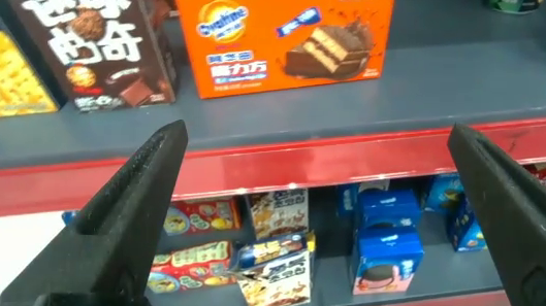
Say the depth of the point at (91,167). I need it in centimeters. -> 27.8 cm
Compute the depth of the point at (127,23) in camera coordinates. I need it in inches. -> 10.3 in
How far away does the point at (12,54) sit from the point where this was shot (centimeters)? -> 28.1 cm
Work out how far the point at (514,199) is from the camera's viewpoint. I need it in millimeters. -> 84 mm
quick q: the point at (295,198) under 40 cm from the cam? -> no
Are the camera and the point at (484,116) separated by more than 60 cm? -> no
